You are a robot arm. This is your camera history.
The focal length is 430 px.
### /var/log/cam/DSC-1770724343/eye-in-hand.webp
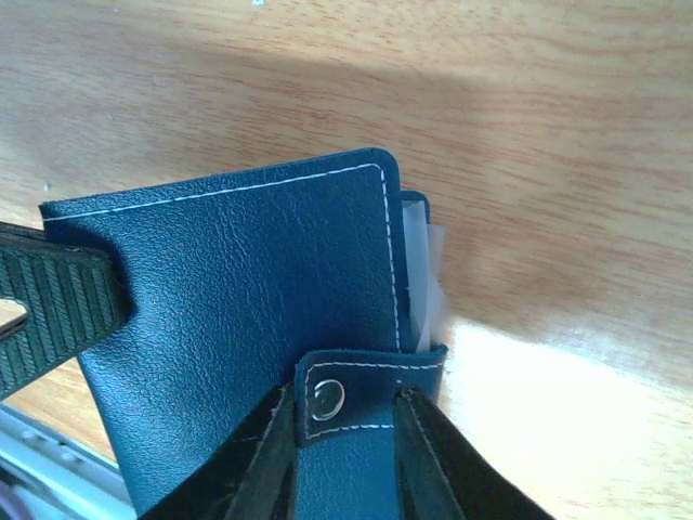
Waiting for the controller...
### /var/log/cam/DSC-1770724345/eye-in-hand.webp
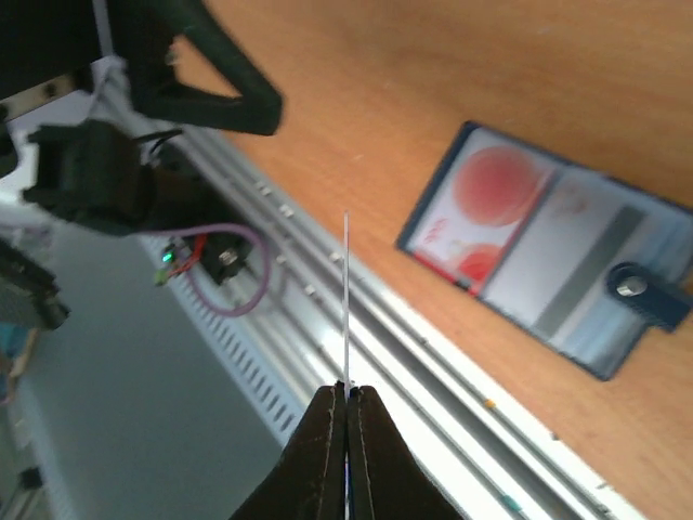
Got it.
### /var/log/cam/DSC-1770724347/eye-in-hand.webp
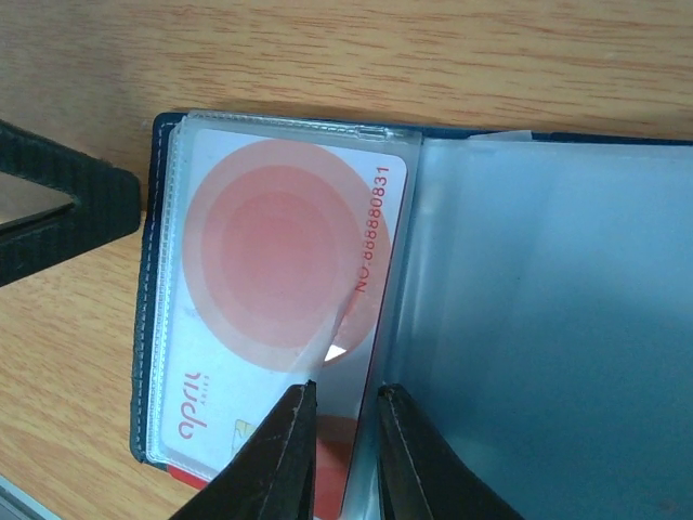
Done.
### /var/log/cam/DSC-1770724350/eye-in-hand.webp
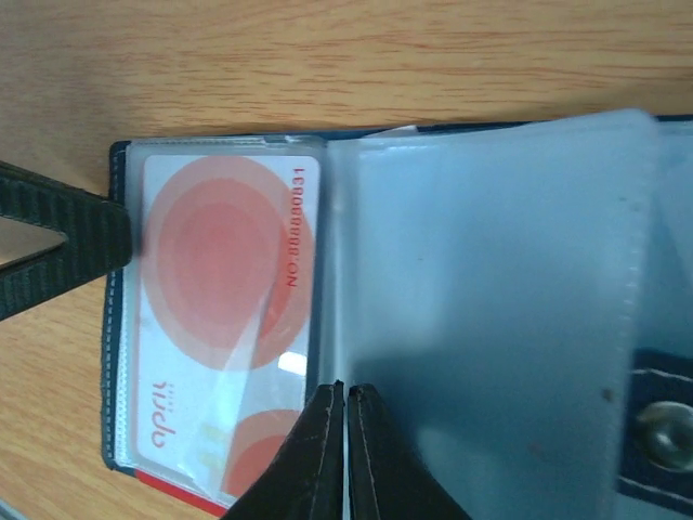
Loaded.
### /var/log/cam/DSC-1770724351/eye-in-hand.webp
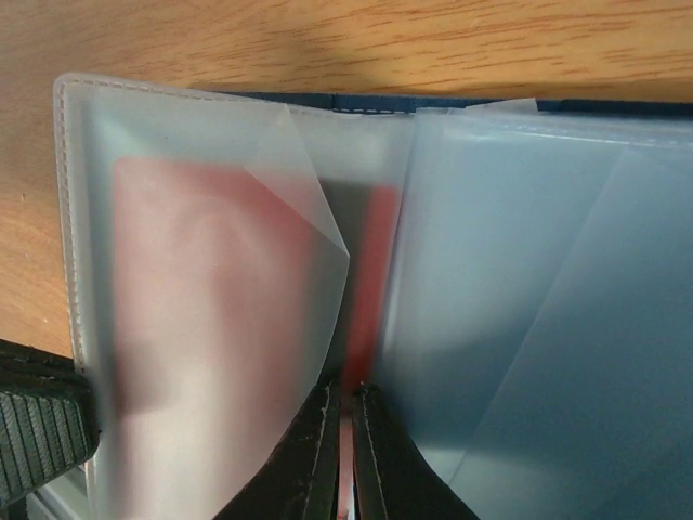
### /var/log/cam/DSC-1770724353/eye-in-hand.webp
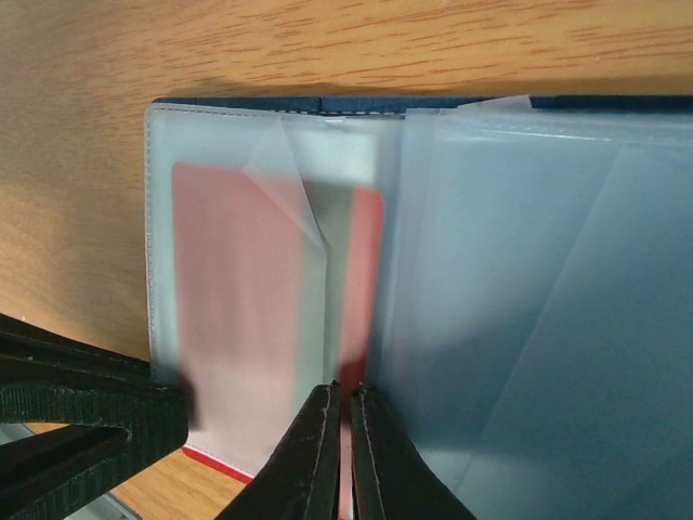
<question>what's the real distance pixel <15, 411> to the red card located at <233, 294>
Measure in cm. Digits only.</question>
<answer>5.1</answer>
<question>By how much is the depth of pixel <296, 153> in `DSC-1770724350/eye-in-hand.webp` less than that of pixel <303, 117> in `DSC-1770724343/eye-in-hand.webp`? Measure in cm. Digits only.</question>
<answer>2.8</answer>
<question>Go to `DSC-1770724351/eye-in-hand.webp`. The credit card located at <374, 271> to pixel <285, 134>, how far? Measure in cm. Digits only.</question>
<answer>3.4</answer>
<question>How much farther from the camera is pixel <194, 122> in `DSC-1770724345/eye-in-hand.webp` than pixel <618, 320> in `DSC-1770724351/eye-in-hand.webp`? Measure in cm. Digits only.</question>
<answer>10.0</answer>
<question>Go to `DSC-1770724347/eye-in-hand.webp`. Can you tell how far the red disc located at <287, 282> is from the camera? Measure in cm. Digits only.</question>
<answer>9.7</answer>
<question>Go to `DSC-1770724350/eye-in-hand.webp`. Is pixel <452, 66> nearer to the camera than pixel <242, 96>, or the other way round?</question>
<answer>pixel <452, 66></answer>
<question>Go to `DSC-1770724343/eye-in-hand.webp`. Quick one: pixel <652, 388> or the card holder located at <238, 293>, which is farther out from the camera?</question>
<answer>pixel <652, 388></answer>
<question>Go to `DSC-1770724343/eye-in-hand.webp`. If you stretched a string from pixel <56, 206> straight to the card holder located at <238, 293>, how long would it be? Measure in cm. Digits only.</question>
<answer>4.0</answer>
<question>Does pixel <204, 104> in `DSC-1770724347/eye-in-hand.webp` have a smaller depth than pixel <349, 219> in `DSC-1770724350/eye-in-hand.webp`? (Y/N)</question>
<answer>N.</answer>
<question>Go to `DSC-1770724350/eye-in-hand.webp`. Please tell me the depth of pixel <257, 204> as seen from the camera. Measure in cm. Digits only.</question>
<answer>9.8</answer>
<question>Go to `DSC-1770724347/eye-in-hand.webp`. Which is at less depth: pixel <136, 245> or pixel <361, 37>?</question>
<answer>pixel <361, 37></answer>
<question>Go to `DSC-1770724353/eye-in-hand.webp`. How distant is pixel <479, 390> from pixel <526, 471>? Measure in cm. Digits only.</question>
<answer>1.8</answer>
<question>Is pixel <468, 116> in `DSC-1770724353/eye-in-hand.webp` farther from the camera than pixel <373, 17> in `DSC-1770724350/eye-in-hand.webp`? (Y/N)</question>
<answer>N.</answer>
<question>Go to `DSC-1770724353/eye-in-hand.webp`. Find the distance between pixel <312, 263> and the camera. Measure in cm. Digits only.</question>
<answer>9.3</answer>
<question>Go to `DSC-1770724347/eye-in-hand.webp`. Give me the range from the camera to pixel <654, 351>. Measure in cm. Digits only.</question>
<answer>7.6</answer>
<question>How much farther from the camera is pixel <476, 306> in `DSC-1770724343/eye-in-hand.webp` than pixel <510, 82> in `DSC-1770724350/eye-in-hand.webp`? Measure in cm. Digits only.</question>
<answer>3.4</answer>
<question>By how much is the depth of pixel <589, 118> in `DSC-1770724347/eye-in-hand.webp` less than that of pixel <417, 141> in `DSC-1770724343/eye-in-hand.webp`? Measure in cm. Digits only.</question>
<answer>3.0</answer>
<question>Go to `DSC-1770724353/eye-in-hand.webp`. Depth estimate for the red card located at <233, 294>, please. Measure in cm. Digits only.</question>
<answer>10.6</answer>
